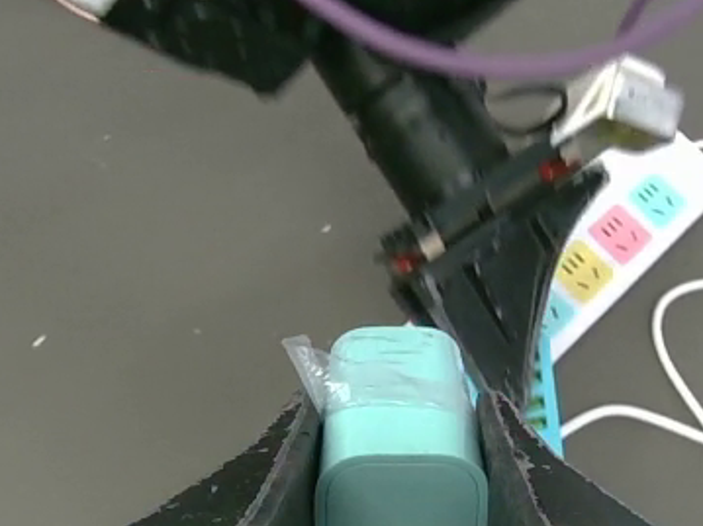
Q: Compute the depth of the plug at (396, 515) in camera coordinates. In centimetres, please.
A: 11.8 cm.
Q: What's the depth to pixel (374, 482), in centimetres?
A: I'd estimate 11.7 cm.
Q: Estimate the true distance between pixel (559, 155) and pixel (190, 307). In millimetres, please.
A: Approximately 250 mm.
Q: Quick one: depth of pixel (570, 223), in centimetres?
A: Close to 33.8 cm.
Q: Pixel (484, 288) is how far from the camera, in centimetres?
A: 33.1 cm from the camera.
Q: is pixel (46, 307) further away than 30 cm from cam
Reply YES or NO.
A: YES
